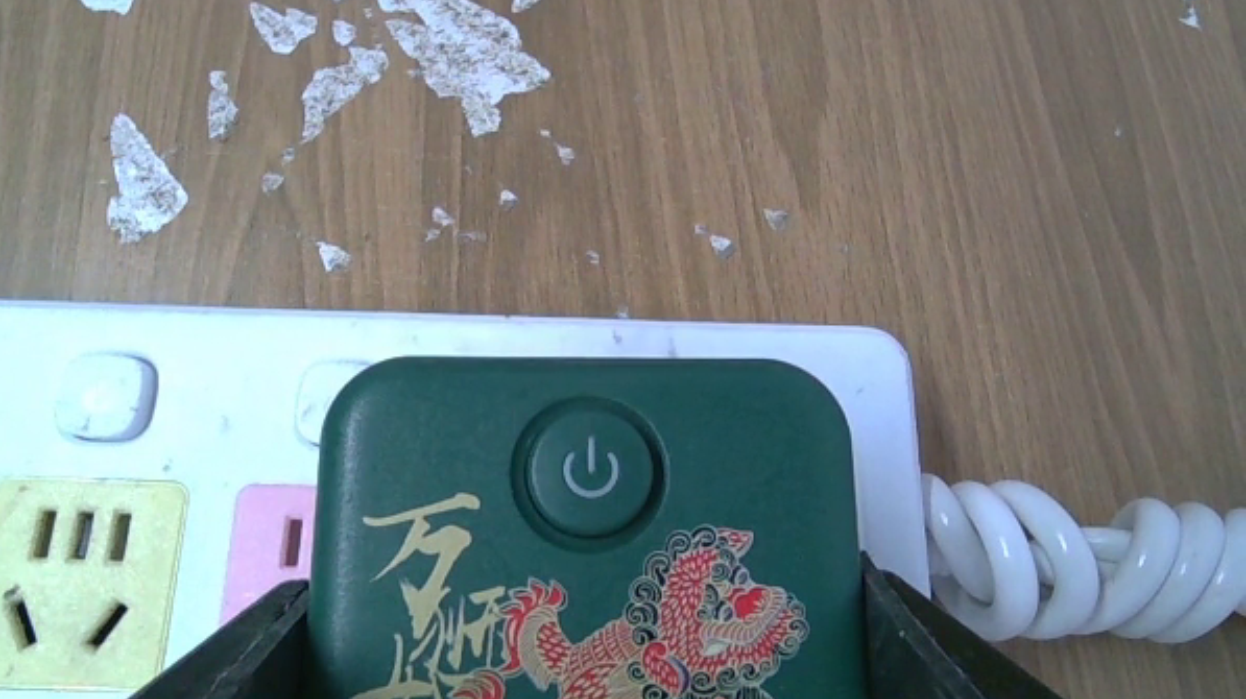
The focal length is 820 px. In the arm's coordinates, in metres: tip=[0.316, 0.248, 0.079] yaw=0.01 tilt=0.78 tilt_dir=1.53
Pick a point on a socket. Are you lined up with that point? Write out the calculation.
Socket: pixel (69, 597)
Where the gripper would land, going straight down: (585, 625)
Offset right in the image ~ -0.083 m
Offset up in the image ~ 0.004 m
Image right, in the arm's axes = (cos(yaw), sin(yaw)) = (cos(0.01), sin(0.01)) = (1.000, 0.010)
Image up, in the arm's axes = (-sin(yaw), cos(yaw)) = (-0.010, 1.000)
Move = offset right * image right + offset up * image up = -0.083 * (1.000, 0.010) + 0.004 * (-0.010, 1.000) = (-0.083, 0.003) m
Goal = tip + move = (0.316, 0.248) + (-0.083, 0.003) = (0.233, 0.251) m
Length of the move = sqrt((-0.083)**2 + 0.003**2) = 0.083 m
Lined up (within 0.02 m)? 0.083 >= 0.02, so no
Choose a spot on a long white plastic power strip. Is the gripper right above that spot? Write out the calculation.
Long white plastic power strip: pixel (247, 378)
Where the gripper would land, going straight down: (585, 625)
Offset right in the image ~ -0.058 m
Offset up in the image ~ 0.042 m
Image right, in the arm's axes = (cos(yaw), sin(yaw)) = (cos(0.01), sin(0.01)) = (1.000, 0.010)
Image up, in the arm's axes = (-sin(yaw), cos(yaw)) = (-0.010, 1.000)
Move = offset right * image right + offset up * image up = -0.058 * (1.000, 0.010) + 0.042 * (-0.010, 1.000) = (-0.058, 0.041) m
Goal = tip + move = (0.316, 0.248) + (-0.058, 0.041) = (0.258, 0.289) m
Length of the move = sqrt((-0.058)**2 + 0.041**2) = 0.071 m
Lined up (within 0.02 m)? 0.071 >= 0.02, so no
